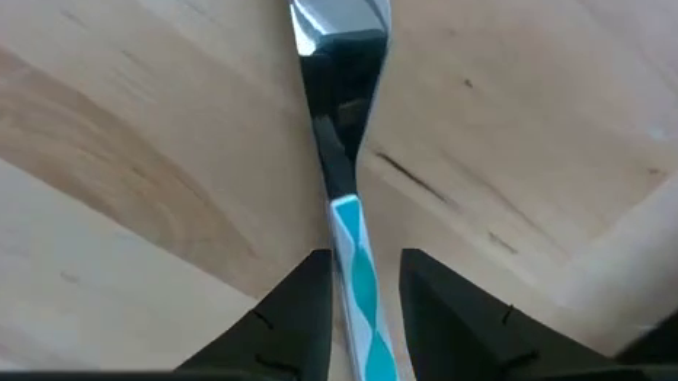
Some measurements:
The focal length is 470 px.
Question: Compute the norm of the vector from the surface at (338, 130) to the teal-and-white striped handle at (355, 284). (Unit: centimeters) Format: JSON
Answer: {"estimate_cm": 3.5}

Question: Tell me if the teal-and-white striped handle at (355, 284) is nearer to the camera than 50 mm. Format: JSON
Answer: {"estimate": false}

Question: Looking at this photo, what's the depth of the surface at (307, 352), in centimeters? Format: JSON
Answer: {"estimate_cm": 6.3}

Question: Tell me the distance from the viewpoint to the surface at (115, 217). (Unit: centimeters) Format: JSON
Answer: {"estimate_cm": 9.7}

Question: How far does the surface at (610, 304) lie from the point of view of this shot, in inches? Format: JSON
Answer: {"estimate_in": 4.8}

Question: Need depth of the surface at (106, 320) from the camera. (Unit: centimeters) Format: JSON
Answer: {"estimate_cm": 11.0}

